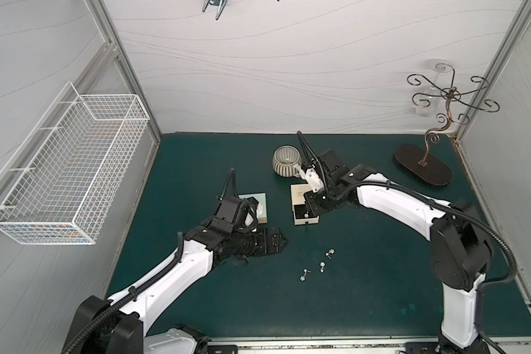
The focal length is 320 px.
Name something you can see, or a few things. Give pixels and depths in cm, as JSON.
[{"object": "black metal jewelry stand", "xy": [433, 171], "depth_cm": 112.6}, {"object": "white wire basket", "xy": [64, 182], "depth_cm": 69.8}, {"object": "right black cable loop", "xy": [489, 339], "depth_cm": 67.3}]
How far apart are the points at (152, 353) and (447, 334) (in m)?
0.563
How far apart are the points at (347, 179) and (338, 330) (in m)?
0.404
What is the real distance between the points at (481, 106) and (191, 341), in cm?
115.1
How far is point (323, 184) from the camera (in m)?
0.738
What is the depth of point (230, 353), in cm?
75.6
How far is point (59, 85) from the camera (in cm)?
74.3
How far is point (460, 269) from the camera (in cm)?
50.8
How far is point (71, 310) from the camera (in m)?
0.775
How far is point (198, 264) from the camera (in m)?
0.551
